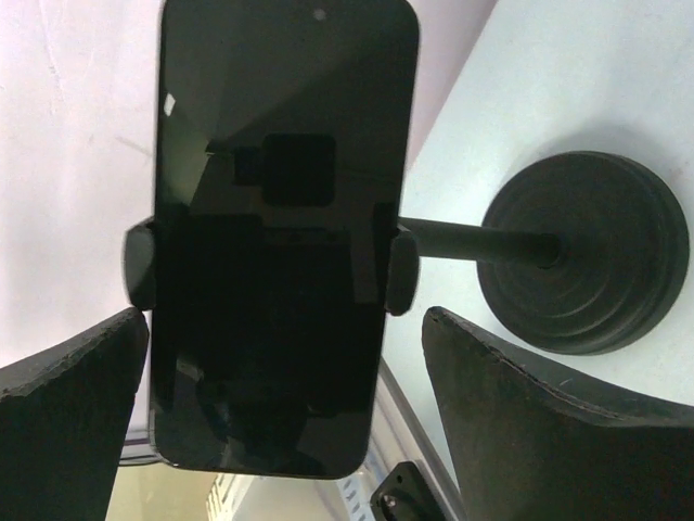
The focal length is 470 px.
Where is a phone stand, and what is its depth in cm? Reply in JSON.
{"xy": [579, 244], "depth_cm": 24.2}
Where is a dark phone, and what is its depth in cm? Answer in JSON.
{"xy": [288, 73], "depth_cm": 12.5}
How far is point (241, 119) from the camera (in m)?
0.127
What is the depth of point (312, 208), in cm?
13.4
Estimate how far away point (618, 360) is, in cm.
23.7
